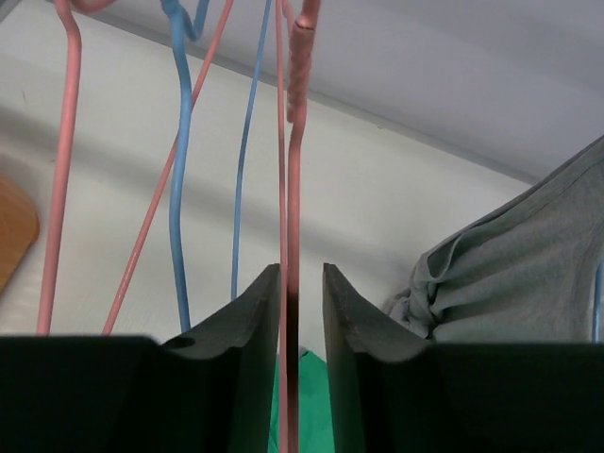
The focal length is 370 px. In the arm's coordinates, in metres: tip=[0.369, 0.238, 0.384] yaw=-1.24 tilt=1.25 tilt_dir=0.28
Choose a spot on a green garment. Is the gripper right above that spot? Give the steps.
Green garment: at (313, 384)
Spot straight below the gripper: (261, 341)
Gap right in the image ≈ 0.062 m
Gap up in the image ≈ -0.053 m
Image right, in the arm's axes = (cos(yaw), sin(yaw)) = (cos(-1.24), sin(-1.24)) = (0.325, -0.946)
Image up, in the arm's axes = (-sin(yaw), cos(yaw)) = (0.946, 0.325)
Move = gap right × image right + gap up × image up = 0.062 × (0.325, -0.946) + (-0.053) × (0.946, 0.325) = (-0.030, -0.076) m
New position = tip + move = (0.369, 0.238) + (-0.030, -0.076) = (0.339, 0.162) m
Length of the move = √((-0.030)² + (-0.076)²) = 0.082 m
Lined up (within 0.02 m)? 0.082 ≥ 0.02, so no
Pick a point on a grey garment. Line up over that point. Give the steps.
Grey garment: at (511, 278)
Spot straight below the gripper: (261, 341)
Gap right in the image ≈ 0.205 m
Gap up in the image ≈ 0.036 m
Image right, in the arm's axes = (cos(yaw), sin(yaw)) = (cos(-1.24), sin(-1.24)) = (0.325, -0.946)
Image up, in the arm's axes = (-sin(yaw), cos(yaw)) = (0.946, 0.325)
Move = gap right × image right + gap up × image up = 0.205 × (0.325, -0.946) + 0.036 × (0.946, 0.325) = (0.101, -0.182) m
New position = tip + move = (0.369, 0.238) + (0.101, -0.182) = (0.470, 0.056) m
Length of the move = √(0.101² + (-0.182)²) = 0.208 m
Lined up already (within 0.02 m)? 0.208 ≥ 0.02, so no
